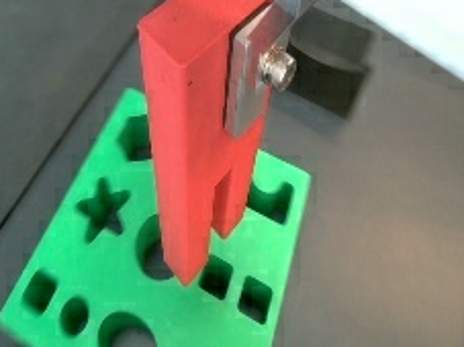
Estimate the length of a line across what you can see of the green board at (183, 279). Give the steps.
Real size: about 22.7 cm
Opposite edges: (54, 218), (274, 323)
Apparent size = sqrt((274 - 54)^2 + (323 - 218)^2) = 244 px
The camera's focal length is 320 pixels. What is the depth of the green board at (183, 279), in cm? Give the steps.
Distance = focal length * real size / apparent size = 320 * 22.7 / 244 = 29.8 cm
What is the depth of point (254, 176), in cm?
34.4
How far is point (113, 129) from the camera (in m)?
0.372
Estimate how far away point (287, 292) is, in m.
0.343
